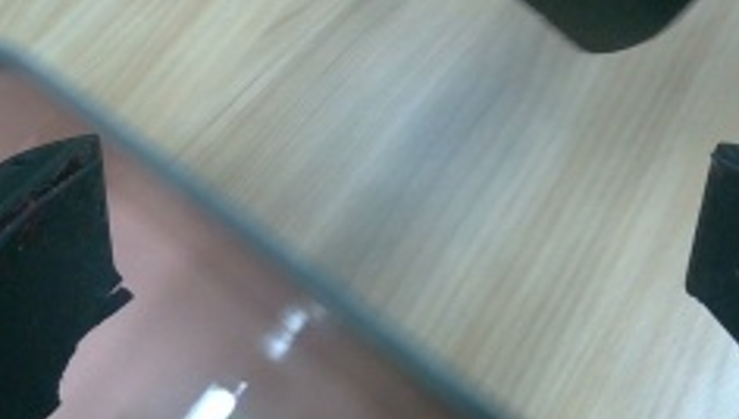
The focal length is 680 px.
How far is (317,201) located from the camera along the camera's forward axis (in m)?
0.268

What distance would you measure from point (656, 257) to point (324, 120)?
136 millimetres

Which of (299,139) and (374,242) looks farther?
(299,139)

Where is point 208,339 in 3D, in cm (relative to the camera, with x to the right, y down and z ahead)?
(-5.8, 4.6, 24.7)

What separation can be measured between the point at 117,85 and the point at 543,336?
0.213 m

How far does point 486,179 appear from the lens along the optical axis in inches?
10.34

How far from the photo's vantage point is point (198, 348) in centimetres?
24.5

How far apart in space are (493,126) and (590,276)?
7.0 centimetres

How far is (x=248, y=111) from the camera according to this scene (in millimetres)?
291

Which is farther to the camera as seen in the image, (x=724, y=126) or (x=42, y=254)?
(x=724, y=126)

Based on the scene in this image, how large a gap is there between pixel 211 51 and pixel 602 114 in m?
0.173

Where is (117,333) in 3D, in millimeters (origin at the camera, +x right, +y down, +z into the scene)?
(-94, 46, 252)

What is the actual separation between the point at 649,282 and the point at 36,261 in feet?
0.693

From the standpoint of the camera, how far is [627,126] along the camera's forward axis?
0.265 m

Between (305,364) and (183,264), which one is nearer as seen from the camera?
(305,364)

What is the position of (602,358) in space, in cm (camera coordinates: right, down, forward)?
(7.6, 4.8, 23.0)

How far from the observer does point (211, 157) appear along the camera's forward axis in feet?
0.929

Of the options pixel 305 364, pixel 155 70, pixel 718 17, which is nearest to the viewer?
pixel 305 364

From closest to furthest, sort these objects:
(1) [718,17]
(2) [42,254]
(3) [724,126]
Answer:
1. (2) [42,254]
2. (3) [724,126]
3. (1) [718,17]

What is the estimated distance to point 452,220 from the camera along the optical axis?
25.7 cm

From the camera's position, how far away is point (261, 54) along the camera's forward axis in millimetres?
304

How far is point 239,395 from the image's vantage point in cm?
23.6

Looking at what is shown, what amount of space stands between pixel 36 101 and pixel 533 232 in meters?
0.178
